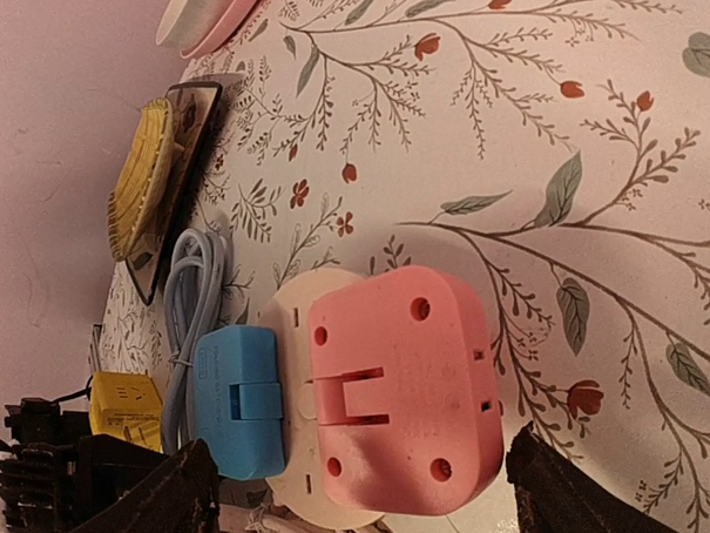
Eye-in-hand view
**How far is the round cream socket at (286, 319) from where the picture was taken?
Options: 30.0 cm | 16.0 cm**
16.0 cm

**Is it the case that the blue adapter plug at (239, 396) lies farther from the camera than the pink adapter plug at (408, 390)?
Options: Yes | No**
Yes

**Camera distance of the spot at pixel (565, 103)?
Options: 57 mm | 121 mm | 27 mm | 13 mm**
121 mm

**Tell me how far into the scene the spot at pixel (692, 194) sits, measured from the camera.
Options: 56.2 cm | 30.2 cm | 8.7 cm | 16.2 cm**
8.7 cm

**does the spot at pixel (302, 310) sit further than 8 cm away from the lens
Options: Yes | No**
Yes

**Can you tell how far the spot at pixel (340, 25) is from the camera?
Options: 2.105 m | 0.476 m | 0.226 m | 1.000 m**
0.226 m

